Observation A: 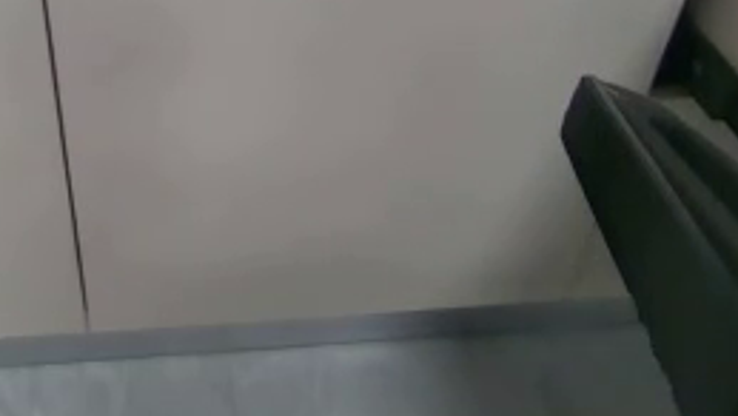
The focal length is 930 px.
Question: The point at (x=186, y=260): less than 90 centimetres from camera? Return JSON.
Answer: {"value": true}

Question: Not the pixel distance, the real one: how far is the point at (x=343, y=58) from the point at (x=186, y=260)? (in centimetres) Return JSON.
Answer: {"value_cm": 21.0}

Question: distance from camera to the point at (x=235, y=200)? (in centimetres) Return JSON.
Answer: {"value_cm": 66.6}

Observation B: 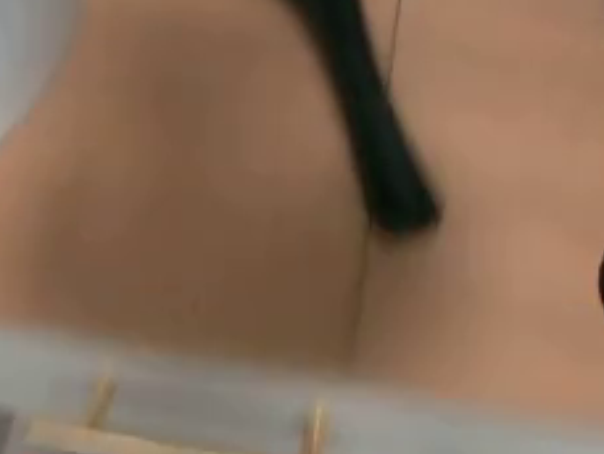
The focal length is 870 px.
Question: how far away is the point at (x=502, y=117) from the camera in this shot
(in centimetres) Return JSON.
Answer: {"value_cm": 32.6}

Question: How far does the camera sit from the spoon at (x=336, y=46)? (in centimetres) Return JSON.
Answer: {"value_cm": 30.9}

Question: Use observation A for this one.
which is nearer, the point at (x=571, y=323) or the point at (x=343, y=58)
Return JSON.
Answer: {"value": "point at (x=343, y=58)"}

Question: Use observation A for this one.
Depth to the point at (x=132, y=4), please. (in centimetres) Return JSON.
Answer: {"value_cm": 52.7}

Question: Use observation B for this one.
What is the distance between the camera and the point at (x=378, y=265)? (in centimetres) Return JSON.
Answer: {"value_cm": 29.4}

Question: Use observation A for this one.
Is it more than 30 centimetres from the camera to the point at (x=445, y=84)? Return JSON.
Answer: {"value": true}

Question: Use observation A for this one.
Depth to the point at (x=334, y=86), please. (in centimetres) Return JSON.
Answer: {"value_cm": 61.2}

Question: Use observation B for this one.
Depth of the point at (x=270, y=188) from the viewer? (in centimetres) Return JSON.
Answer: {"value_cm": 30.2}

